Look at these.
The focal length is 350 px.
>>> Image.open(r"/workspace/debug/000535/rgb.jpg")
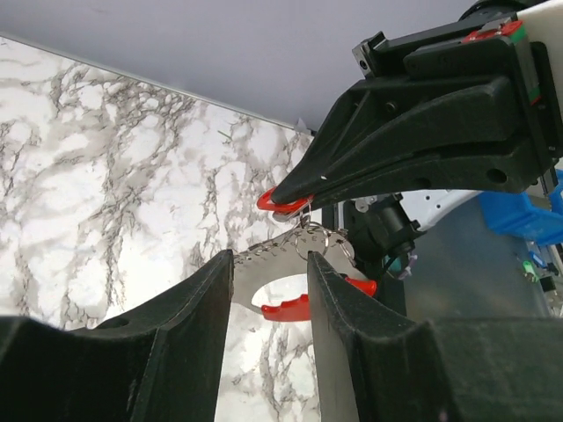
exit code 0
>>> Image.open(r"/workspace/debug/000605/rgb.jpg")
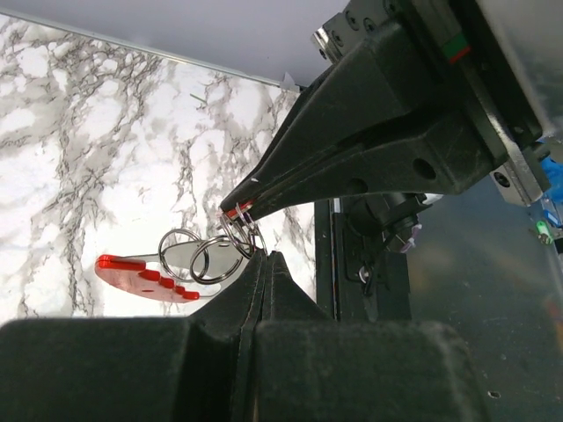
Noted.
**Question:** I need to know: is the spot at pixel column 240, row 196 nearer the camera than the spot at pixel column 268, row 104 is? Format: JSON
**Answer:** {"result": true}

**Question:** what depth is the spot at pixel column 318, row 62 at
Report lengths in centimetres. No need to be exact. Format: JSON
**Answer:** {"result_cm": 64}

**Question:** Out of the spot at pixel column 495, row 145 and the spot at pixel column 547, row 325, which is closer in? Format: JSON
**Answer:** {"result": "spot at pixel column 495, row 145"}

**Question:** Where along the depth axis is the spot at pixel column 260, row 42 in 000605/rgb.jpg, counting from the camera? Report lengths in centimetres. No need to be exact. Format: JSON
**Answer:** {"result_cm": 60}

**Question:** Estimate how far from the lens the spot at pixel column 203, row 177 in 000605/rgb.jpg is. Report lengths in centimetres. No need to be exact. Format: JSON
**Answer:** {"result_cm": 51}

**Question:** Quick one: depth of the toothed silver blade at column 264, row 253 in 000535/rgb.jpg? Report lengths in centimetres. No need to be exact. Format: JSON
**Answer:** {"result_cm": 19}

